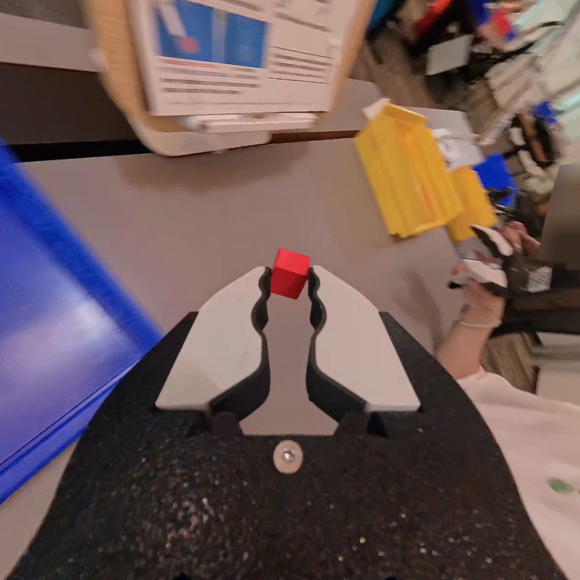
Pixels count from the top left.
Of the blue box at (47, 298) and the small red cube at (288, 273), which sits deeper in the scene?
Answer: blue box
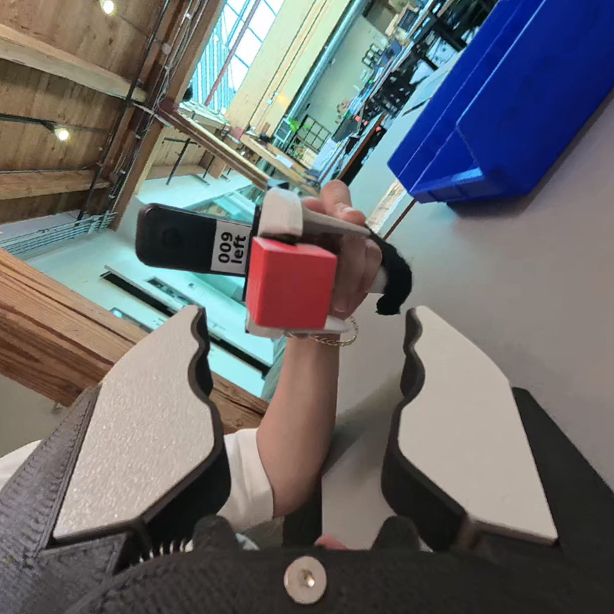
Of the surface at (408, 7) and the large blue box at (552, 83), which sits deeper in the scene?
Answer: surface at (408, 7)
